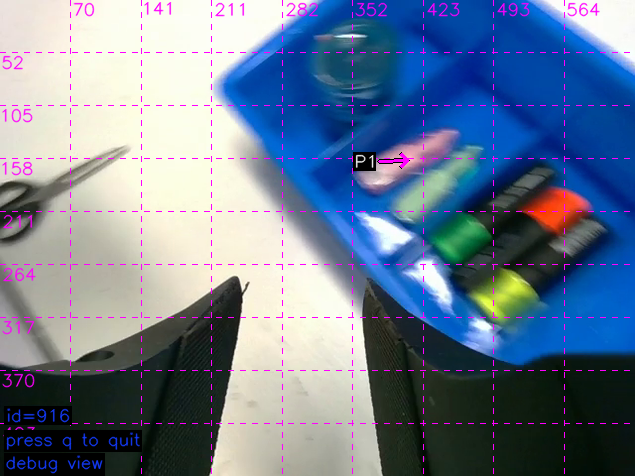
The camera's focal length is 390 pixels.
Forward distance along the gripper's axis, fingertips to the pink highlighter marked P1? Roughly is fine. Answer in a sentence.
In the gripper's forward direction, the gap from the tips to the pink highlighter marked P1 measures 6 inches.

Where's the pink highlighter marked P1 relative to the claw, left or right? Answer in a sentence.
With respect to the fingers, the pink highlighter marked P1 is located on the right.

